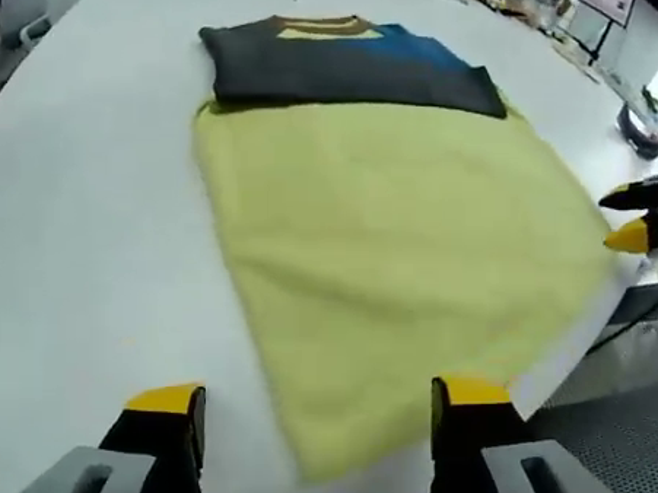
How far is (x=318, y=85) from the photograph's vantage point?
232mm

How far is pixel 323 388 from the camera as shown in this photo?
0.415ft

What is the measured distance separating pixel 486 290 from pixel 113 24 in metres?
0.586

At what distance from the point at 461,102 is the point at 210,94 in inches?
9.42

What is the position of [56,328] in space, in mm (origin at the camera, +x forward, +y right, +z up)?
(110, -141, -44)

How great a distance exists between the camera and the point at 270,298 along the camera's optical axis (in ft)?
0.469

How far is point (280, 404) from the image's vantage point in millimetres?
120

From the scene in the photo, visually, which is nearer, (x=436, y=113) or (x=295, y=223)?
(x=295, y=223)

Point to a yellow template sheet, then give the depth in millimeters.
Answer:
[401,247], 170 millimeters

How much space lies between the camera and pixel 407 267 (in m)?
0.164

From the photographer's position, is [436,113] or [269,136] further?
[436,113]

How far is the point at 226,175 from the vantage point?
174mm

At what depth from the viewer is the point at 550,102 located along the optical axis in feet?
1.246

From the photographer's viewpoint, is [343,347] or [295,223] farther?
[295,223]

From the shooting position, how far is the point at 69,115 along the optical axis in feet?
0.605

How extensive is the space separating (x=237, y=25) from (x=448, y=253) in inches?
13.95

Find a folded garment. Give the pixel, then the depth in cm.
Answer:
(342, 61), 26.4 cm

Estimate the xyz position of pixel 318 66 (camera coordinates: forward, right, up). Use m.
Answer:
(0.250, -0.007, 0.165)

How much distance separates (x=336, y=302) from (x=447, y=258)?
0.073 metres

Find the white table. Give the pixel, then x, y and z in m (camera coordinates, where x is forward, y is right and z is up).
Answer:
(67, 232), at (0.136, -0.155, 0.008)
